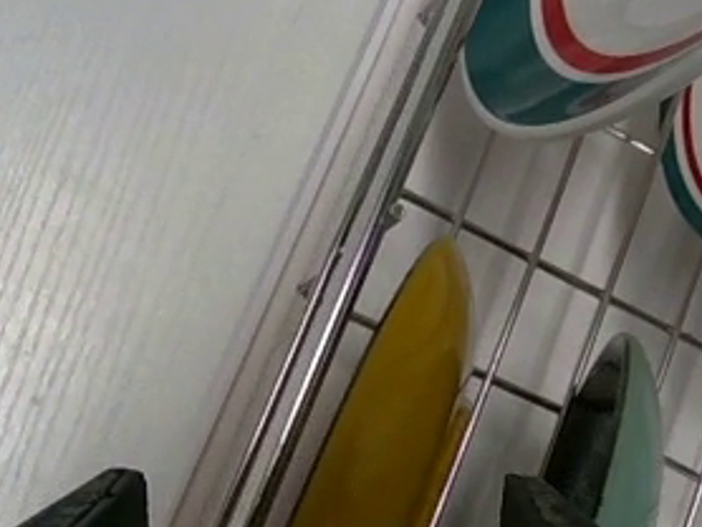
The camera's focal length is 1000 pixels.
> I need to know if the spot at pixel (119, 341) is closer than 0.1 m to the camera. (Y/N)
N
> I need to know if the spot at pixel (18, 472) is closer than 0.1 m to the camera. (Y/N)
N
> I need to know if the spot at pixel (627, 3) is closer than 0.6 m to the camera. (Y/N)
Y
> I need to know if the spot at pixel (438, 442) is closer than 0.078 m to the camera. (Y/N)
N
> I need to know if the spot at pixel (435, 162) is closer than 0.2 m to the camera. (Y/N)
N
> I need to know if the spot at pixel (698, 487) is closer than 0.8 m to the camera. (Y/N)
Y
